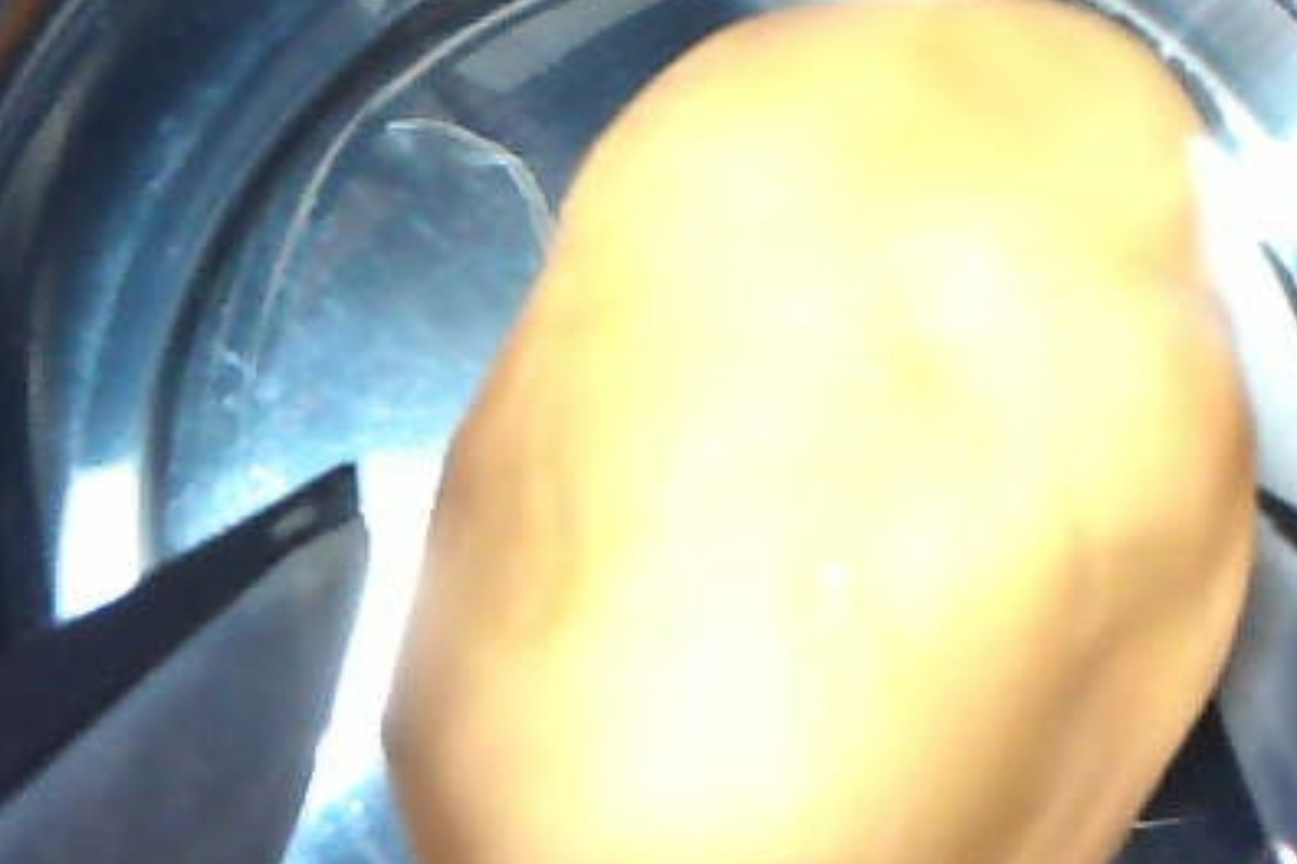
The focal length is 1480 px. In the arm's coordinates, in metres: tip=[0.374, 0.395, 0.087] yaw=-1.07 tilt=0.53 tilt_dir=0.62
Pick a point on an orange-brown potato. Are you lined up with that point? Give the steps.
Orange-brown potato: at (842, 451)
Going straight down, the gripper lands at: (783, 502)
Error right in the picture ≈ 0.006 m
Error up in the picture ≈ 0.005 m
Picture right, in the arm's axes = (cos(yaw), sin(yaw)) = (cos(-1.07), sin(-1.07)) = (0.480, -0.877)
Picture up, in the arm's axes = (-sin(yaw), cos(yaw)) = (0.877, 0.480)
Move = error right × picture right + error up × picture up = 0.006 × (0.480, -0.877) + 0.005 × (0.877, 0.480) = (0.007, -0.003) m
Goal = tip + move = (0.374, 0.395) + (0.007, -0.003) = (0.381, 0.392) m
Length of the move = √(0.007² + (-0.003)²) = 0.008 m
Lined up (within 0.02 m)? 0.008 < 0.02, so yes
